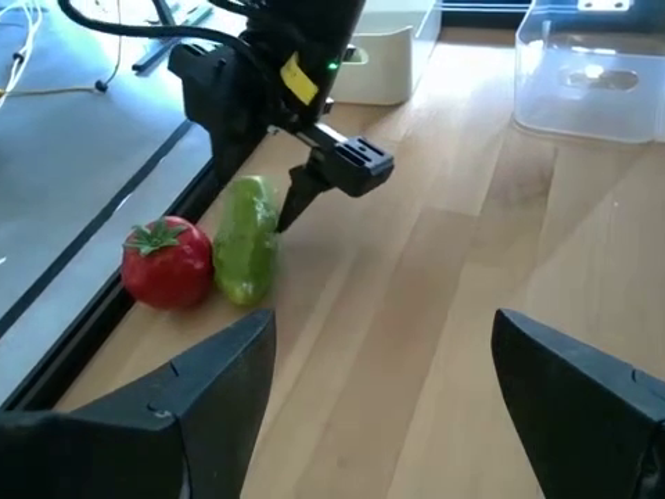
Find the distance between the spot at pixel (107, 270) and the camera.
158.7 centimetres
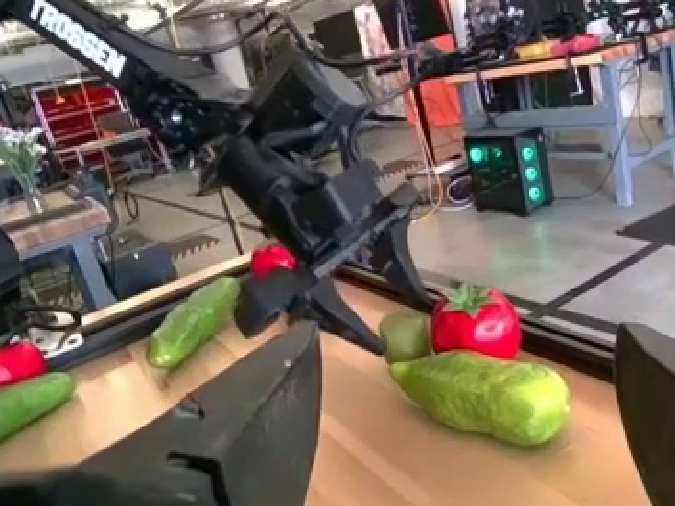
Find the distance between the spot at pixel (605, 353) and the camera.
40.9 centimetres
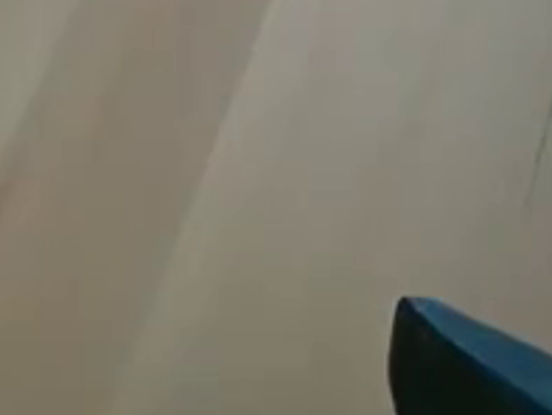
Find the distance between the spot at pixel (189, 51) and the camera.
24.0 centimetres
